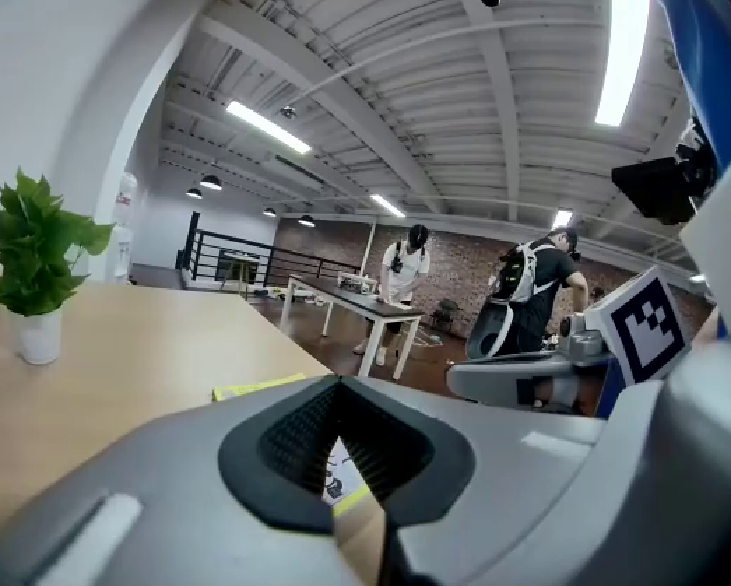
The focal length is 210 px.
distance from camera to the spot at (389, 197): 4546 mm
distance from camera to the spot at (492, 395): 146 mm
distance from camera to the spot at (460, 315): 4555 mm
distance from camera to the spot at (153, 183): 3046 mm
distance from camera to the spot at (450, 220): 4651 mm
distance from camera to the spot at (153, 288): 546 mm
